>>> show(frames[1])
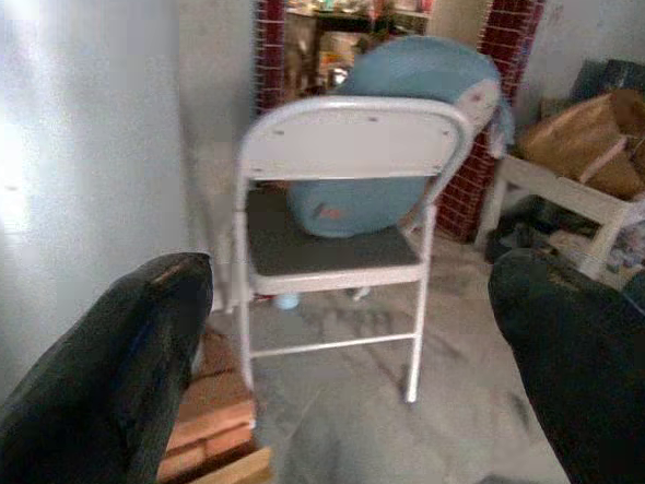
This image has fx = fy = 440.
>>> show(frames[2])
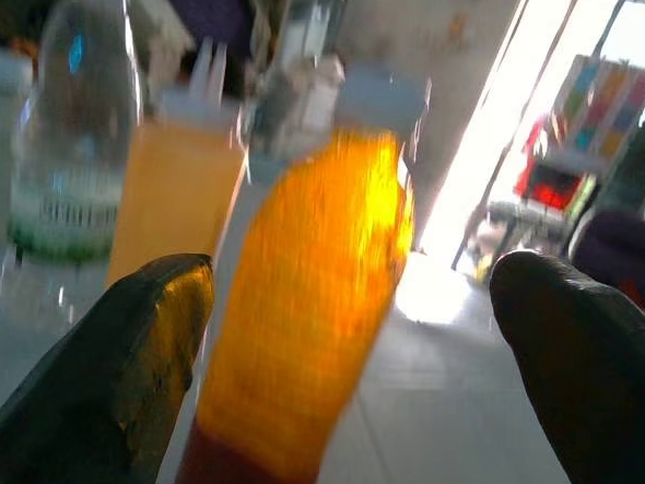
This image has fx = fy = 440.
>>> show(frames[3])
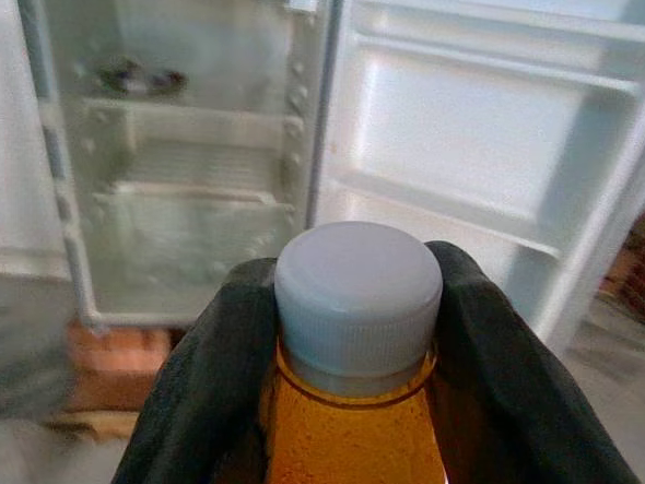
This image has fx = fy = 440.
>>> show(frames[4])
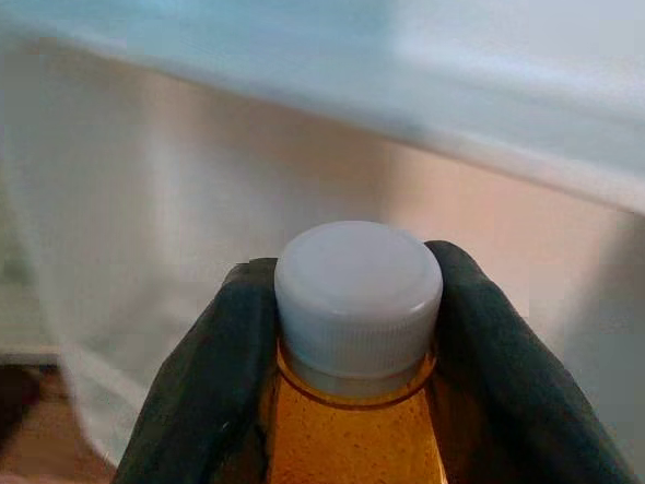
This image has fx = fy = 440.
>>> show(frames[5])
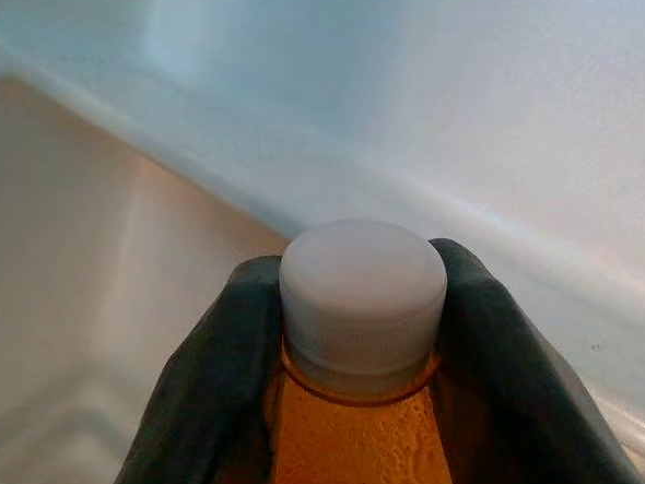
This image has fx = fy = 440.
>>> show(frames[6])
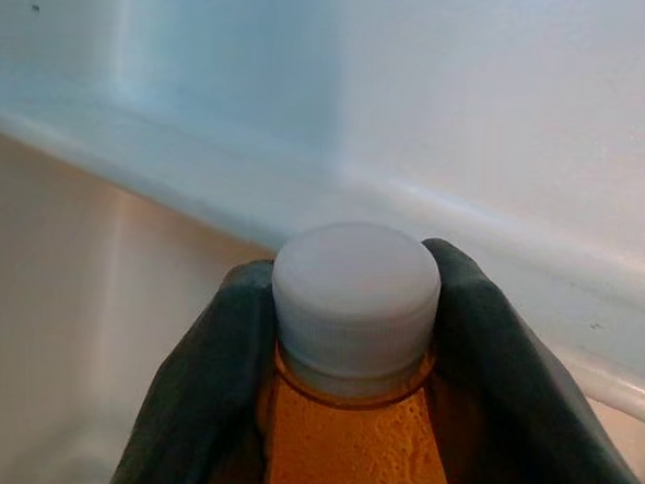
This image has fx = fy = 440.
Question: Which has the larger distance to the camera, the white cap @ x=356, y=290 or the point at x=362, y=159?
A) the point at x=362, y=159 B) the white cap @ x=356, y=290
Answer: A)

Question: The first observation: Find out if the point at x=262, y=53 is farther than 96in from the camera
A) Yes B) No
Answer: B)

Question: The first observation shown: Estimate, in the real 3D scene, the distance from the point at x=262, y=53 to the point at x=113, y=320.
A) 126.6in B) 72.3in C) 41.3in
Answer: C)

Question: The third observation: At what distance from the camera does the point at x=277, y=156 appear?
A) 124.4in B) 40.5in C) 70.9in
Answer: B)

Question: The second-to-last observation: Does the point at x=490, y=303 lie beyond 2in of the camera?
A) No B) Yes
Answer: B)

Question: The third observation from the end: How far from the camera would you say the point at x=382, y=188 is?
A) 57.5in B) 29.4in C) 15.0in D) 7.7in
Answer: D)

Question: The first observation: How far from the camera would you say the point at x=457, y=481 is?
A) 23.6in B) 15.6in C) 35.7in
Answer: C)

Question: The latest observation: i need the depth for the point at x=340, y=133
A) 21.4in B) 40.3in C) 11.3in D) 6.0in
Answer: D)

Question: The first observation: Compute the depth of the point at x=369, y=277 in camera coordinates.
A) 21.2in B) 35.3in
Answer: B)

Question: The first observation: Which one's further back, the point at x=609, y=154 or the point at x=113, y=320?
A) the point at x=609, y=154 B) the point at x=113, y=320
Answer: A)

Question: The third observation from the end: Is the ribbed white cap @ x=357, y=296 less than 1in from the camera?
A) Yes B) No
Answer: B)

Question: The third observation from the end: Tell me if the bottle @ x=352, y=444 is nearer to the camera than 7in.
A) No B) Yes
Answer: B)

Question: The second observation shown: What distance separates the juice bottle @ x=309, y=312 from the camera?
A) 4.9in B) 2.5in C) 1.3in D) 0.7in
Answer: A)

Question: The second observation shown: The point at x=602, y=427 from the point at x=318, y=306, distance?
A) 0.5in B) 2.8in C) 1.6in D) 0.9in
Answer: B)

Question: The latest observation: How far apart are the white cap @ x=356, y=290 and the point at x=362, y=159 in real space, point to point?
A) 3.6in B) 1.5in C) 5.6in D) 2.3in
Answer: A)

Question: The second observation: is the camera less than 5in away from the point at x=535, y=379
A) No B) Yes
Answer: B)

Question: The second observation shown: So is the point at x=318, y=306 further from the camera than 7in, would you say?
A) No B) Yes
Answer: A)

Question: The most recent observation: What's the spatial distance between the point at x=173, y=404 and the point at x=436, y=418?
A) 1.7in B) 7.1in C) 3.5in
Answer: A)

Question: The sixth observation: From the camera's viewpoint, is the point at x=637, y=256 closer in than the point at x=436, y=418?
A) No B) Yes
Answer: A)

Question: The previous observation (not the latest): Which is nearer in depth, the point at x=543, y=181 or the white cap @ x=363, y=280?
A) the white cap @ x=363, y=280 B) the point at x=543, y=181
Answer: A)

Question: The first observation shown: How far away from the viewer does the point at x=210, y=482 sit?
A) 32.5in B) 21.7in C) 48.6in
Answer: A)

